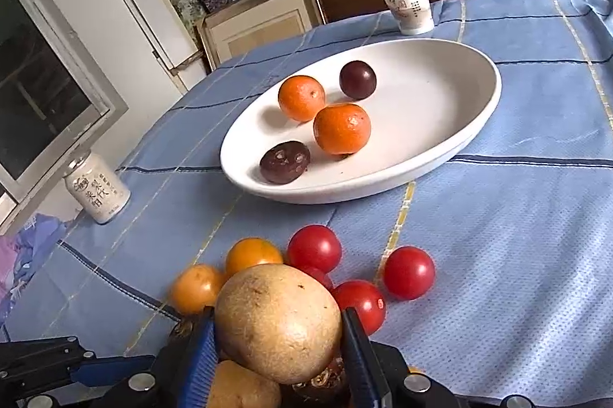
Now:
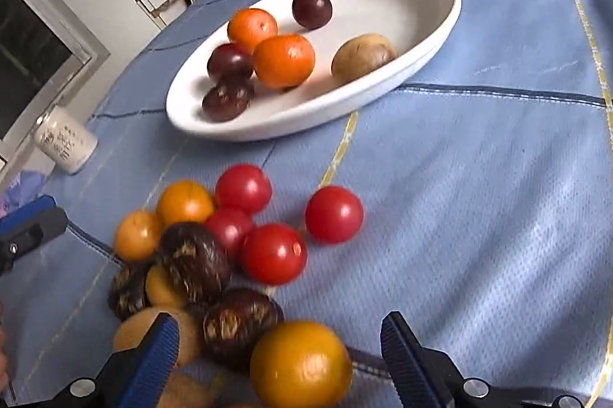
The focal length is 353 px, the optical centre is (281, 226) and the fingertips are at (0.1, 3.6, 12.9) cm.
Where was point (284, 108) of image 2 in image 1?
[347, 175]
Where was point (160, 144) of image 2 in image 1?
[206, 201]
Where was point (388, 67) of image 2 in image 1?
[446, 142]
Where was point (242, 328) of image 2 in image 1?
[334, 376]
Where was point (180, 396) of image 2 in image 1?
out of view
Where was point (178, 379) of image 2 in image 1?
out of view
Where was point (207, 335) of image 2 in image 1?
[295, 384]
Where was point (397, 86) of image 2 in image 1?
[450, 158]
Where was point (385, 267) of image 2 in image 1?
[456, 318]
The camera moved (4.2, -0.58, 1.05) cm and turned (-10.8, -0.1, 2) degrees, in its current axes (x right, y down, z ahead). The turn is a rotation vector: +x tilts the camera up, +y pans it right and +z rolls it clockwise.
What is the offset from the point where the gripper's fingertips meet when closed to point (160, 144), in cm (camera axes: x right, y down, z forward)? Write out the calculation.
Same point in image 1: (206, 201)
Lens distortion: too large to triangulate
Estimated depth ≈ 32.5 cm
Right of the camera ≈ -11.9 cm
Down from the camera ≈ -8.1 cm
From the fingertips = (right, down, depth) − fingertips = (-11.9, -8.1, 32.5) − (0.1, 3.6, 12.9) = (-12.0, -11.7, 19.6) cm
Is that point where the fingertips would close? no
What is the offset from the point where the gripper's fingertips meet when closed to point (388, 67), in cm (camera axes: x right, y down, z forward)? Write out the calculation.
Same point in image 1: (446, 142)
Lens distortion: too large to triangulate
Estimated depth ≈ 16.3 cm
Right of the camera ≈ 5.5 cm
Down from the camera ≈ -8.2 cm
From the fingertips = (right, down, depth) − fingertips = (5.5, -8.2, 16.3) − (0.1, 3.6, 12.9) = (5.4, -11.8, 3.4) cm
Is that point where the fingertips would close? no
